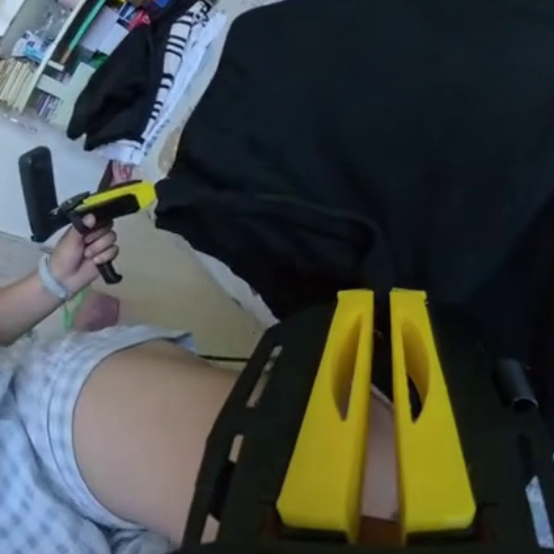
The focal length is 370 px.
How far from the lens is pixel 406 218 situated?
8.83 inches

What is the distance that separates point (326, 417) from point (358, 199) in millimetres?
200

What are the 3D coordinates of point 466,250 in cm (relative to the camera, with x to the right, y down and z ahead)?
(10.7, -1.7, 19.0)

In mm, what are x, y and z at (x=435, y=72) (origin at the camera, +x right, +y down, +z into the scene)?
(109, -157, 235)

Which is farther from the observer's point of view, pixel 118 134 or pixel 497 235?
pixel 118 134

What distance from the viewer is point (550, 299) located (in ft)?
0.490

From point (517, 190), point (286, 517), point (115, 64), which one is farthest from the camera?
point (115, 64)

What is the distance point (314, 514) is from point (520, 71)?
0.892 ft

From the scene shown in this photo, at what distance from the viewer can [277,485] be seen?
0.063 m

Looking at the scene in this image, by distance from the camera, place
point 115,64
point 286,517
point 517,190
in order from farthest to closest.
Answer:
point 115,64 > point 517,190 > point 286,517

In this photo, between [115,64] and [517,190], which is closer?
[517,190]

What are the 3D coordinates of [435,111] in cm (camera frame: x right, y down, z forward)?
(10.5, -11.9, 22.7)

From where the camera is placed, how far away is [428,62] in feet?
0.794

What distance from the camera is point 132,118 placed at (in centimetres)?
70.6

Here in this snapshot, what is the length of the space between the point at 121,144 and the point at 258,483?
31.88 inches

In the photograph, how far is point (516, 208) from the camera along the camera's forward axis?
6.84 inches

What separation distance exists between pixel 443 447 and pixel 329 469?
23 millimetres

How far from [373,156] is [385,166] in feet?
0.047

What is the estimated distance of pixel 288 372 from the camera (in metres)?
0.088

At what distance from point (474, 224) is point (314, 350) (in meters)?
0.150

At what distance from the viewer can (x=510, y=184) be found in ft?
0.586

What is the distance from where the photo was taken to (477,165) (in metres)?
0.197
